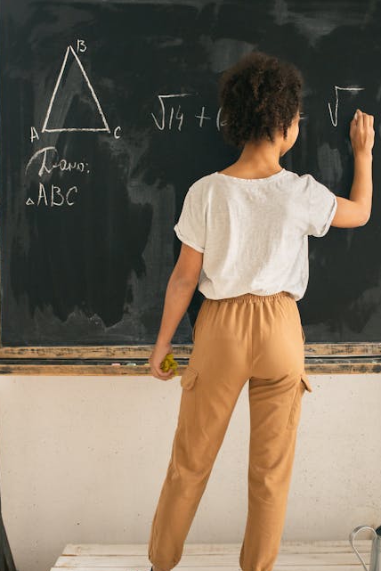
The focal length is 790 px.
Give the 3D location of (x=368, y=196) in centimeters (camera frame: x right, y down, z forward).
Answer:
(47, -23, 207)

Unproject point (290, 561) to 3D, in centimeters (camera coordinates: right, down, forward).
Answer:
(29, 79, 228)

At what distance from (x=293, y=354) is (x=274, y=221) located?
0.33m

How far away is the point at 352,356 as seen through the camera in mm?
2168

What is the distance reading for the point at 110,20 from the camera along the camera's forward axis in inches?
85.3

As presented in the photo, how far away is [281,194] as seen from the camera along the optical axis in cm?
190

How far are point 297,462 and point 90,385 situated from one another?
0.71 meters

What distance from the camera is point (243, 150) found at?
2.02 m

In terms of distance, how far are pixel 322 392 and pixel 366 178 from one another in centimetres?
75

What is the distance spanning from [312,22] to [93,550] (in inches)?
64.5

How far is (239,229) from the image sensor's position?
1887mm

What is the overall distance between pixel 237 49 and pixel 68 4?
470mm

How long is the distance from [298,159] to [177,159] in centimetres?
33

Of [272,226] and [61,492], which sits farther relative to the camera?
[61,492]

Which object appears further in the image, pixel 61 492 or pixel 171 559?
pixel 61 492

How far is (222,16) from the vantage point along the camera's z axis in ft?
7.03

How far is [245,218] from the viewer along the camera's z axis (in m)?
1.89

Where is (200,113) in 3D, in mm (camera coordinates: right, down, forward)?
(29, -467, 2163)

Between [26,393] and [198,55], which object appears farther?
[26,393]

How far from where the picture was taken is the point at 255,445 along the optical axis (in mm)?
1965

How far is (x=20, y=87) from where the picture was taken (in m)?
2.19
